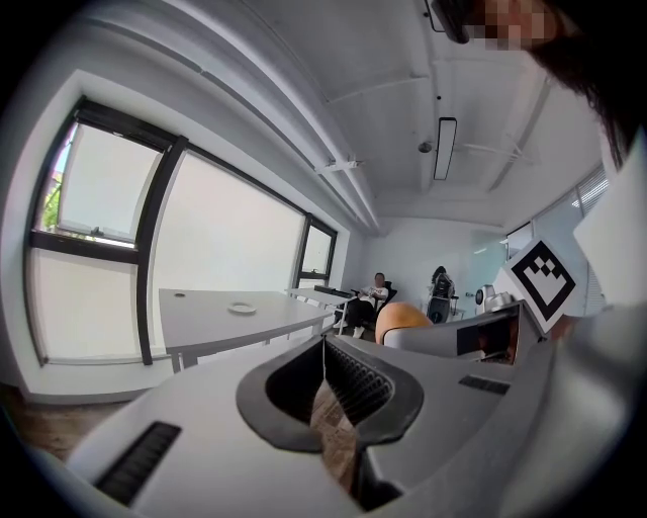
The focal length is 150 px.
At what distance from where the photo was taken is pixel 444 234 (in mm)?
2747

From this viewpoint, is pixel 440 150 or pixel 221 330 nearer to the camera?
pixel 221 330

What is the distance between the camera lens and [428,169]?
7.522 feet

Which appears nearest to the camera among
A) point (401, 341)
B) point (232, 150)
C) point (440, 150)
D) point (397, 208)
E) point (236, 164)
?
point (401, 341)

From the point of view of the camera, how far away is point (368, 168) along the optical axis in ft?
9.608

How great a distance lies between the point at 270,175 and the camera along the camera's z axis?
1.216m

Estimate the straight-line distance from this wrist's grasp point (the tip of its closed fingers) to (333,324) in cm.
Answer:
269.0

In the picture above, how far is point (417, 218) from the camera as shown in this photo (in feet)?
10.067

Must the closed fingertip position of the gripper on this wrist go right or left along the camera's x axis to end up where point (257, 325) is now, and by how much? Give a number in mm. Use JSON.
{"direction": "left", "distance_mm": 283}

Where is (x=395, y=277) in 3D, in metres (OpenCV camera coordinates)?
(1.555, 0.395, 3.087)

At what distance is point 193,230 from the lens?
0.986 m

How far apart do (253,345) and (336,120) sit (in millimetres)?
3254

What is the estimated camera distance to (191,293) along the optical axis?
69.3 cm

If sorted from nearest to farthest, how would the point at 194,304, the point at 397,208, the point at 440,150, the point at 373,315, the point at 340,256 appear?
the point at 194,304
the point at 440,150
the point at 373,315
the point at 340,256
the point at 397,208

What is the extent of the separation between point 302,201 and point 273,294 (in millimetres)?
1134

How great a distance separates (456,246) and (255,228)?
366.2cm

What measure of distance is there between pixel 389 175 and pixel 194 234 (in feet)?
11.821

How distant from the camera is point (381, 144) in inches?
85.66

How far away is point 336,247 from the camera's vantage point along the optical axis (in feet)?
9.143

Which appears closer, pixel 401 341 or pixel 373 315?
pixel 401 341

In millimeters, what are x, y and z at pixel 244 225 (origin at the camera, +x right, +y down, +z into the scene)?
(-776, -336, 1377)

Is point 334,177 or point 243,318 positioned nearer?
point 243,318

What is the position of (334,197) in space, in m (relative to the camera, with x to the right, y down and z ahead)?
(0.145, -0.837, 1.980)

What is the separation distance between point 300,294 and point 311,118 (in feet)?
4.896

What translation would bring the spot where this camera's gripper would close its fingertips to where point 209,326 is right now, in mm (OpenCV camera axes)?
(-419, 189, 342)

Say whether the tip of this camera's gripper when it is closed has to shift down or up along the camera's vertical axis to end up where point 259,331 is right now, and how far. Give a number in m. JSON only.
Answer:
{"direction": "down", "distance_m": 0.223}

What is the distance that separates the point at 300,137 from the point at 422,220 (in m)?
3.135
